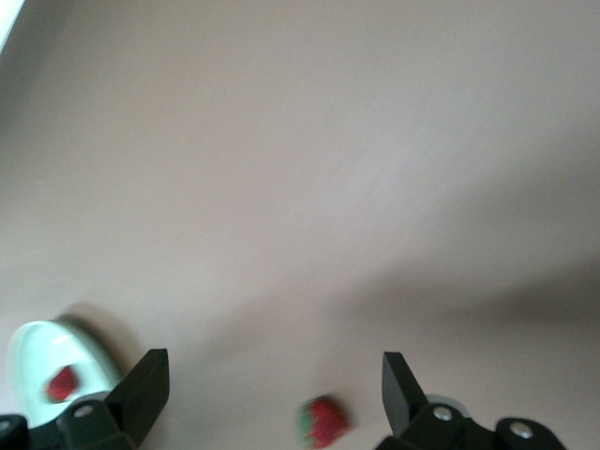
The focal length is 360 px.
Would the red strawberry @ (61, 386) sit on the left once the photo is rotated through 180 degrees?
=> no
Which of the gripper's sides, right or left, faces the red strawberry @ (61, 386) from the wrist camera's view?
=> left
